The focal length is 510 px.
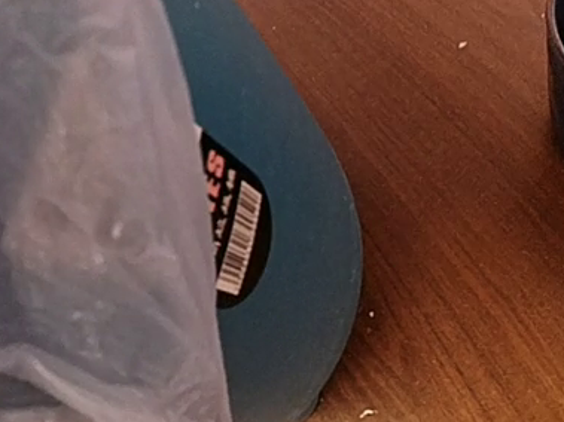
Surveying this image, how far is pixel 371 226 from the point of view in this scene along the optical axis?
0.857ft

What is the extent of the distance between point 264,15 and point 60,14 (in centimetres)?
28.9

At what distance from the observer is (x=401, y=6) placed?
0.974 feet

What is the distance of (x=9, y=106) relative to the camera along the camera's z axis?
72 millimetres

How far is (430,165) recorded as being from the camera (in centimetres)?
25.8

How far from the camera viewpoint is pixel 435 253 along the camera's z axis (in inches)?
9.54

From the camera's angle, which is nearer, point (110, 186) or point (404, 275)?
point (110, 186)

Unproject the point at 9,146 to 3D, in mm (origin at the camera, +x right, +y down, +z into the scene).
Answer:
(-45, -11, 74)

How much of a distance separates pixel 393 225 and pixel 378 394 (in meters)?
0.085

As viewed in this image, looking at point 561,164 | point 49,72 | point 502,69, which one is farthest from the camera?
point 502,69

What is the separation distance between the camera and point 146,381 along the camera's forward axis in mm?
93

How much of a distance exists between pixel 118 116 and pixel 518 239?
205 mm

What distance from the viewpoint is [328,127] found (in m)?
0.290

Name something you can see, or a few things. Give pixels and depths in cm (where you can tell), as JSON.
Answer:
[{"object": "brown table", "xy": [487, 332], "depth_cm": 22.0}, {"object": "bin wall", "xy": [314, 211]}]

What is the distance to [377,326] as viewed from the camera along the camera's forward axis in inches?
9.57

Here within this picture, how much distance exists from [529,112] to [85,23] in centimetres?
23.4

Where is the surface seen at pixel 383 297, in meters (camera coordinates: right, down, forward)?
(0.051, 0.043, 0.246)

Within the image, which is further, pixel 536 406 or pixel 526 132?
pixel 526 132
